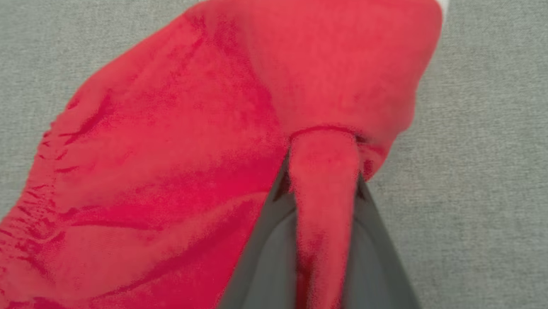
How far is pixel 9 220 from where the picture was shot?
0.17m

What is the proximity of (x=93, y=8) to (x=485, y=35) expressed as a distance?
0.656 feet

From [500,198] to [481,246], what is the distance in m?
0.02

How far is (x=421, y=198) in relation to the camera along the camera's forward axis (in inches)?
5.78

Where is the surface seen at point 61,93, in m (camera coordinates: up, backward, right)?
(0.030, -0.178, -0.104)

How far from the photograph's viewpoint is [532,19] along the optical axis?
152 mm

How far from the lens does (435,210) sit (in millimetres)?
145

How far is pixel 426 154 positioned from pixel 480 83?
0.04 meters

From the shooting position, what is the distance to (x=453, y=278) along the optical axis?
141mm

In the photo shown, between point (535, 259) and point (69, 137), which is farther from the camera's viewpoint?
point (69, 137)

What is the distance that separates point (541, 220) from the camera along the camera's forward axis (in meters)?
0.14

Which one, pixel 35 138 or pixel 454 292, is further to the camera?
pixel 35 138

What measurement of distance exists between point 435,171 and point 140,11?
0.539 feet

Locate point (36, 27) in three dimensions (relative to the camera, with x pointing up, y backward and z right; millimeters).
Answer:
(67, -188, -125)

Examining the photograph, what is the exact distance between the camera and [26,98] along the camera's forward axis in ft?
0.59

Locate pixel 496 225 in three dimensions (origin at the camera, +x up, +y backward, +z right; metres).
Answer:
(-0.030, -0.141, 0.093)

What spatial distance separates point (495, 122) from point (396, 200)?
0.06 metres

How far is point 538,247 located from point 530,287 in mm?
16

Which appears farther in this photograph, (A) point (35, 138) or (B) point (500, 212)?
(A) point (35, 138)

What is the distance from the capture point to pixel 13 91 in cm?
18.2

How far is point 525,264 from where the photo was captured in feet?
0.45
